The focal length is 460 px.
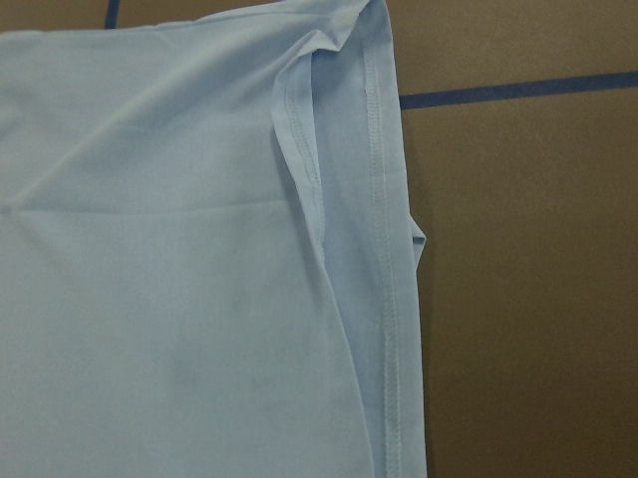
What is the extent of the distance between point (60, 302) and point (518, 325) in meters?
0.27

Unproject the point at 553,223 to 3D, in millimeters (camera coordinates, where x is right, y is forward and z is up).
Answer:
(122, 241, 7)

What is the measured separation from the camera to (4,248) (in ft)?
1.02

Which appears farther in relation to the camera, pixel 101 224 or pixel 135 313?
pixel 101 224

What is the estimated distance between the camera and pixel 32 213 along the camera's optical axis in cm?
31.5

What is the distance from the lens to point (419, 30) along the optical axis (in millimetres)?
295

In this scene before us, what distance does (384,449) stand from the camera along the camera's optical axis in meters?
0.23

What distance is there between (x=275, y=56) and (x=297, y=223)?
0.12 m

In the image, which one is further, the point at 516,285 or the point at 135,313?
the point at 135,313

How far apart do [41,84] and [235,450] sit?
30.7cm

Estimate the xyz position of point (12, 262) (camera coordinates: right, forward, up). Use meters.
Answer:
(-0.206, 0.307, -0.017)

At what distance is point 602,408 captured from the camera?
0.21 metres

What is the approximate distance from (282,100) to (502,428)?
0.23 metres

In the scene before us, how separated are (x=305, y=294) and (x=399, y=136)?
0.11 m

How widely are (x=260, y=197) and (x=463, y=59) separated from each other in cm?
15.0

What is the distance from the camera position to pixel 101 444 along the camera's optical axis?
0.840ft

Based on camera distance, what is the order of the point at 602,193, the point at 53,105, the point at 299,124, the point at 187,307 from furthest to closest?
the point at 53,105 > the point at 299,124 > the point at 187,307 > the point at 602,193

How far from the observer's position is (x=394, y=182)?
26.4 cm

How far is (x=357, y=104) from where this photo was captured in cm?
28.7

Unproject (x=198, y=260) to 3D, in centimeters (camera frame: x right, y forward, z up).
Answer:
(-7.3, 27.7, -1.4)

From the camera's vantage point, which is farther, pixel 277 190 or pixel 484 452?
pixel 277 190

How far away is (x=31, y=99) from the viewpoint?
0.35 metres

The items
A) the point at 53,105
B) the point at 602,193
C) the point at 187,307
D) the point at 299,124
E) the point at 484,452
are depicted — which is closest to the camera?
the point at 484,452
